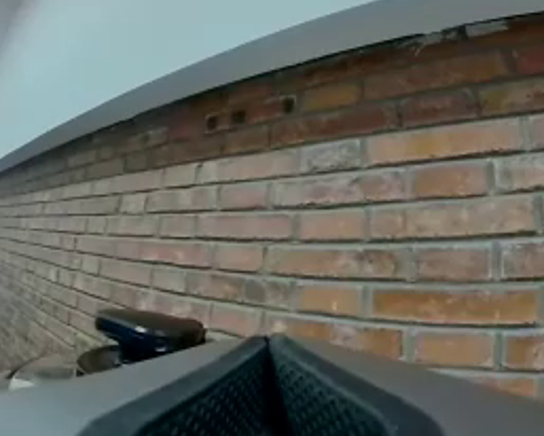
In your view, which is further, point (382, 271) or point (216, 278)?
point (216, 278)

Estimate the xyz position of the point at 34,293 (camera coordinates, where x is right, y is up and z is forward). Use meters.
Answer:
(-0.936, -0.318, 1.105)

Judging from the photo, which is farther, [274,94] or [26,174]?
[26,174]

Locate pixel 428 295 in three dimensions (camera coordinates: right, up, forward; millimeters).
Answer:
(213, -109, 413)

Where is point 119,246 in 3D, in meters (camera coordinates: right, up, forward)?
(-0.404, -0.081, 0.811)

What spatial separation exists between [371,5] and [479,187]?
29.1cm

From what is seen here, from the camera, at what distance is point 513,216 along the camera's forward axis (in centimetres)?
36.7

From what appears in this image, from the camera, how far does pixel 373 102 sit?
1.622ft

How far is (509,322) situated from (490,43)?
409 millimetres

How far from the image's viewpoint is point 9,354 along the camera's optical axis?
1236mm

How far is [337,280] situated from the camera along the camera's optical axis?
1.595 ft

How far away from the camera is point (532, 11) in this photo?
327mm

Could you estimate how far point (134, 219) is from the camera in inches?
31.23

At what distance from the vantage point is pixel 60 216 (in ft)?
3.467

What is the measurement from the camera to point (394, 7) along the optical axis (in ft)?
1.210

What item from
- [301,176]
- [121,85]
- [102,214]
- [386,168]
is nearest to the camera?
[386,168]

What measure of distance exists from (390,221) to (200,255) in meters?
0.379

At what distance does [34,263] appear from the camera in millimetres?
1143

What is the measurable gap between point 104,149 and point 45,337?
28.52 inches

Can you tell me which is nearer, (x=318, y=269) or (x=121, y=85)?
(x=318, y=269)

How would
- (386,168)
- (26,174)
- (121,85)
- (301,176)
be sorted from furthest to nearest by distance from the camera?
(26,174) > (121,85) > (301,176) > (386,168)

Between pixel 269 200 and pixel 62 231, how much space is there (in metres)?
0.871

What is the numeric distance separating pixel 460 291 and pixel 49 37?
1743 mm
